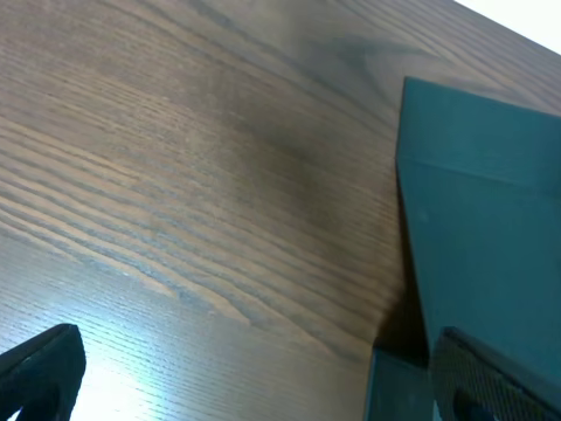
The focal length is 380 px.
Question: Quick one: point column 23, row 125 nearer the lens than point column 440, row 137?
Answer: Yes.

Question: depth of point column 344, row 137
Roughly is fine.
Answer: 34 cm.

Question: Pick the farther one: point column 75, row 171 or point column 318, row 174.
Answer: Point column 318, row 174.

Question: What's the depth of point column 177, row 399 in this frame? Roughly is fine.
Answer: 28 cm.

Question: What is the distance between point column 75, row 171 and point column 309, row 318, measured point to point? Roughly is fine.
Answer: 22 cm.

Question: Based on this photo, what's the distance between point column 440, row 137 and point column 318, row 174? Roughly is fine.
Answer: 12 cm.

